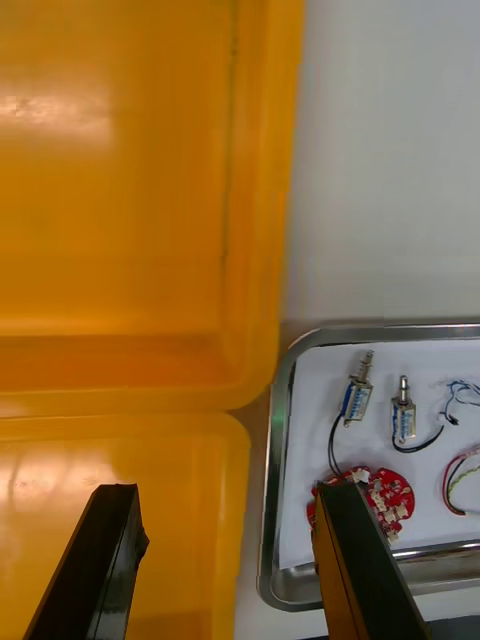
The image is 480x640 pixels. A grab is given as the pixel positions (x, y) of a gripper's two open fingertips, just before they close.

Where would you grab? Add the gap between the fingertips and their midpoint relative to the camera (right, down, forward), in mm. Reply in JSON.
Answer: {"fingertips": [[326, 388], [375, 398]], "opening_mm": 43, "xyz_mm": [92, 63, 300]}

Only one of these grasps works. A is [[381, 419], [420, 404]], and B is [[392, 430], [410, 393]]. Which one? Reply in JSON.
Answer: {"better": "A", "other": "slips"}

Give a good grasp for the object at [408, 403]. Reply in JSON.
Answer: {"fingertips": [[372, 420], [431, 407]]}

